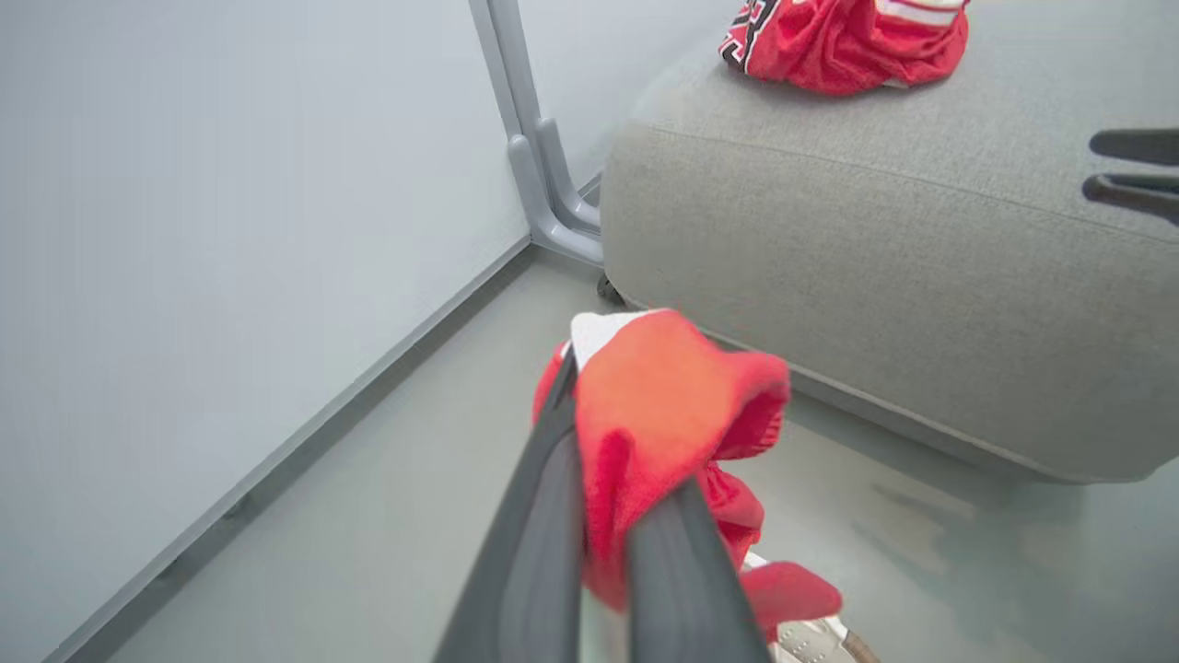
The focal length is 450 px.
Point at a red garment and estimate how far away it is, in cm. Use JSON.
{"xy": [836, 47], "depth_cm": 34.1}
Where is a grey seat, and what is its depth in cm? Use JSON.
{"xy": [869, 231], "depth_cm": 34.4}
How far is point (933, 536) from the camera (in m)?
0.445
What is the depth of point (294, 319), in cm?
49.8
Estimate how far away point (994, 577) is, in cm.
41.3
